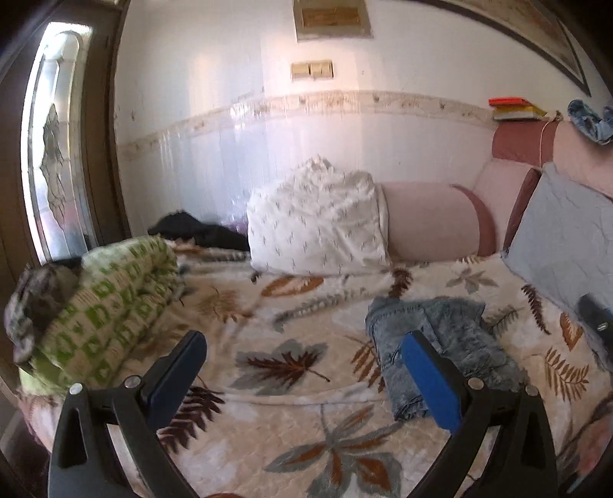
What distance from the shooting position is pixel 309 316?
458 mm

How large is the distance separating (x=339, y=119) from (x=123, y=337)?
964mm

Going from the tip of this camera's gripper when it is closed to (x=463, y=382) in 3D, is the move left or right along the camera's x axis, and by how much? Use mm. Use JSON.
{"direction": "right", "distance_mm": 59}

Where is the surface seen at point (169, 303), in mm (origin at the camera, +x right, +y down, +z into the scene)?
(-326, 96, 507)

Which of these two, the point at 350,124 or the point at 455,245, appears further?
the point at 350,124

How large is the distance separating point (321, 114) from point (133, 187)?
3.432ft

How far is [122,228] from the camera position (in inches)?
37.99

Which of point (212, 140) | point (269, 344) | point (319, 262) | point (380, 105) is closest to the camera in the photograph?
point (269, 344)

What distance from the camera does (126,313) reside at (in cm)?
36.7

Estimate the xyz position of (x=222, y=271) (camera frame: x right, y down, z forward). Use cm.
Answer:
(-22.6, 2.1, 64.0)

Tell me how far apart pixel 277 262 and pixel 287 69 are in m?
0.796

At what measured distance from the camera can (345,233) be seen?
1.907ft

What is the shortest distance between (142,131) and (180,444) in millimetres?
1323

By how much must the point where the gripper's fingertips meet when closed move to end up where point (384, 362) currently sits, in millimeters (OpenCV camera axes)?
(110, 98, 154)

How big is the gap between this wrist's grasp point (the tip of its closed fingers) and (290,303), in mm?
375

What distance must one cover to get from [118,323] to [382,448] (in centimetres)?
46.5

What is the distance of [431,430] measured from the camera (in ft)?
0.673

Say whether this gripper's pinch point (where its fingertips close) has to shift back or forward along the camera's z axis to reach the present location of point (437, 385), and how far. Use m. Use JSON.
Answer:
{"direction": "back", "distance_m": 0.060}

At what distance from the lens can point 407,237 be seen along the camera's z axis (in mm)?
646

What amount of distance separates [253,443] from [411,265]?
23.36 inches

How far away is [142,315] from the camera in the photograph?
401mm

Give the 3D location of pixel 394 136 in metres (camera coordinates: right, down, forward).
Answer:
(0.363, -0.503, 0.788)

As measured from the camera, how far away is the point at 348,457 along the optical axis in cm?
19.6

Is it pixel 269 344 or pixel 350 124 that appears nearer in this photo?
pixel 269 344

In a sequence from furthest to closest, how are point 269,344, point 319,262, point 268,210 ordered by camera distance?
point 268,210
point 319,262
point 269,344

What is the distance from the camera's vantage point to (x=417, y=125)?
0.751 metres

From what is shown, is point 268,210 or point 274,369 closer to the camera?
point 274,369
